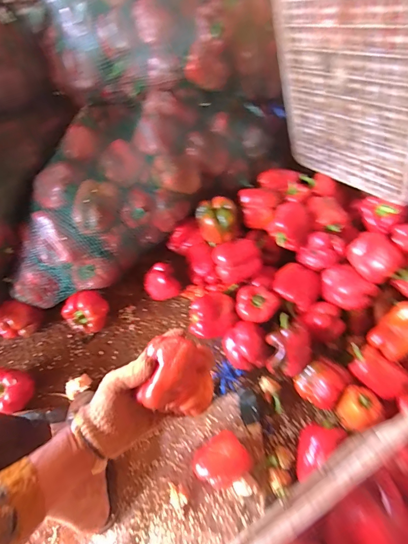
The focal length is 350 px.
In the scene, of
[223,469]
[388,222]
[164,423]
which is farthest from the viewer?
[388,222]

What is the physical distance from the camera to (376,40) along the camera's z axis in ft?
1.952

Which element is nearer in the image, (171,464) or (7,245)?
(171,464)

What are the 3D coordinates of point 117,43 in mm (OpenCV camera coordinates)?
(-197, -521, 807)

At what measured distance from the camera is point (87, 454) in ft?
1.252

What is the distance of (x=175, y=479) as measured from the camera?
666mm

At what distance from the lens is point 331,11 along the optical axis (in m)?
0.634

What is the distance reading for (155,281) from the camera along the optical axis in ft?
2.679

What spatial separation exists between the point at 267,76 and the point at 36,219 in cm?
65.0

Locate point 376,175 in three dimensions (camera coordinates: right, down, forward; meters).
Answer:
(0.386, -0.215, 0.772)

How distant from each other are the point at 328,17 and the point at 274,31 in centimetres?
15.0

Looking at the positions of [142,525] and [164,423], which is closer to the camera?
[142,525]

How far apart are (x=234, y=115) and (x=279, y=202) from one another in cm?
30.9

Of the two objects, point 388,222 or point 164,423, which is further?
point 388,222

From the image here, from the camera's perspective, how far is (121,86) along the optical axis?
2.761 ft

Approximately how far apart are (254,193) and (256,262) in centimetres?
17.8

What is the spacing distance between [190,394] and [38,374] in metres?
0.517

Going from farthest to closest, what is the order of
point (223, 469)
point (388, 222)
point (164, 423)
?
point (388, 222)
point (164, 423)
point (223, 469)

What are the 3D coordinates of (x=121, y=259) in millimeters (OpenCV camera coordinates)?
(-200, -31, 863)

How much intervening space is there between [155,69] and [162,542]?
3.129 ft

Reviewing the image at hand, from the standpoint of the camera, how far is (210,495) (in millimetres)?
659

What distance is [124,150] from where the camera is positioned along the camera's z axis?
0.803 m

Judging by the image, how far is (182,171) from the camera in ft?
2.704
